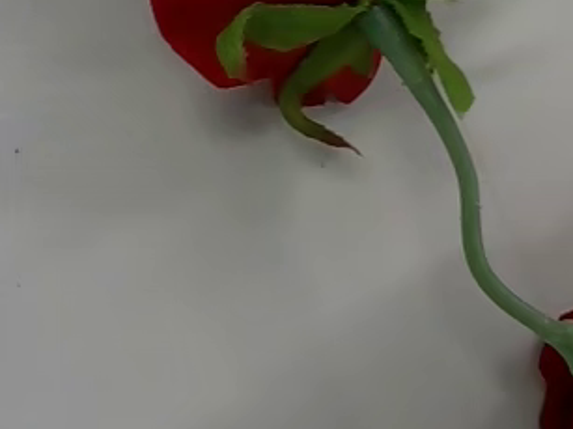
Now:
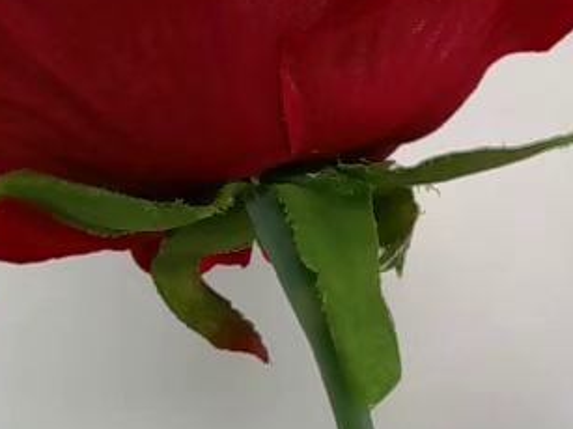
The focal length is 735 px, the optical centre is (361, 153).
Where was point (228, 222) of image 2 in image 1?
on the gripper
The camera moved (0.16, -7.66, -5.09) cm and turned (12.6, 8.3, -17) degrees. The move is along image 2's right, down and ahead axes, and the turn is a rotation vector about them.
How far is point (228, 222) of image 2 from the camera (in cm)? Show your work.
In image 1: it moves with the camera, so can't triangulate
Depth ≈ 9.8 cm
